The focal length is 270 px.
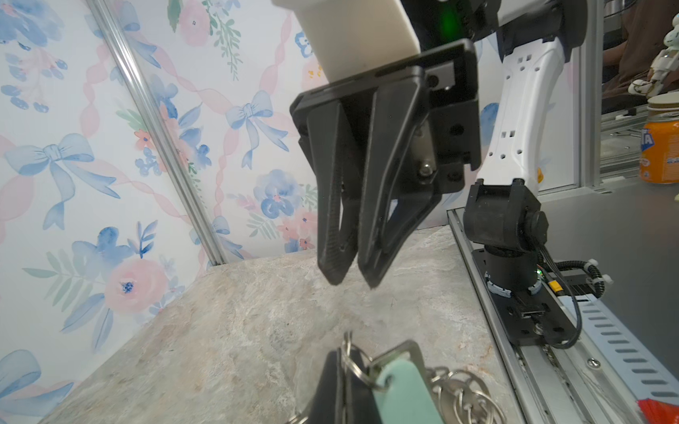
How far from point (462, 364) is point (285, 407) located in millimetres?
221

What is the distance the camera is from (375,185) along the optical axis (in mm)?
105

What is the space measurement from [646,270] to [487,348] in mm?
239

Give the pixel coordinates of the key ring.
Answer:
[351, 363]

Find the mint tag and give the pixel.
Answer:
(407, 401)

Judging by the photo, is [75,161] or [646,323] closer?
[646,323]

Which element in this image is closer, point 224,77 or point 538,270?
point 538,270

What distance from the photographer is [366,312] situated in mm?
441

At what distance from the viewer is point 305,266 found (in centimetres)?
64.2

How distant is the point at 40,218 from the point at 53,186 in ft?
0.218

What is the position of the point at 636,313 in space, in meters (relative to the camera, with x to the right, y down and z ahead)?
(0.341, 0.109, 0.302)

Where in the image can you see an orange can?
(667,146)

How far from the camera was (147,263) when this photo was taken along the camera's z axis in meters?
0.687

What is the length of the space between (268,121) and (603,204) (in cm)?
73.7

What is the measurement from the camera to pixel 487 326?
34.9cm

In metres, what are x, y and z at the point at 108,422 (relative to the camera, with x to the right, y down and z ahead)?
(-0.344, 0.294, 0.407)

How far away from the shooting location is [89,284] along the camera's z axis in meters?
0.573

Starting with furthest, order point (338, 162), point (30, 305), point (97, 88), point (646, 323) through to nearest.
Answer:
point (97, 88) > point (30, 305) > point (646, 323) > point (338, 162)

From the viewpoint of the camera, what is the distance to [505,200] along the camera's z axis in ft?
1.070

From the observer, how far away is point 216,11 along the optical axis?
62.6 centimetres
